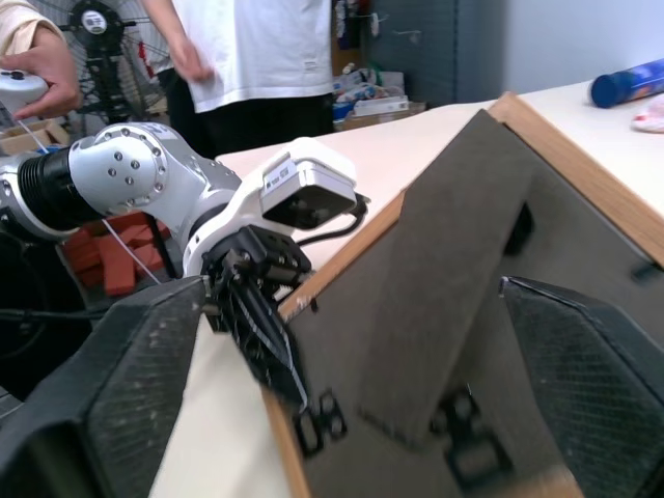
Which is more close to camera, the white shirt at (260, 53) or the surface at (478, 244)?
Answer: Pretty sure it's the surface at (478, 244).
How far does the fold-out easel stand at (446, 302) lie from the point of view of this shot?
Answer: Looks like 14.2 centimeters.
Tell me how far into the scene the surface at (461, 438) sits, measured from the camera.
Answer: Roughly 13.1 centimeters.
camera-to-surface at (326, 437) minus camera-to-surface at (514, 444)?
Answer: The surface at (326, 437) sits 4.7 centimeters further back.
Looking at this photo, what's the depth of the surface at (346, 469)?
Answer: The depth is 15.8 centimeters.
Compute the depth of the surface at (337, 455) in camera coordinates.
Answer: It's roughly 16.3 centimeters from the lens.
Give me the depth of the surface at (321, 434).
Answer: 17.0 centimeters.
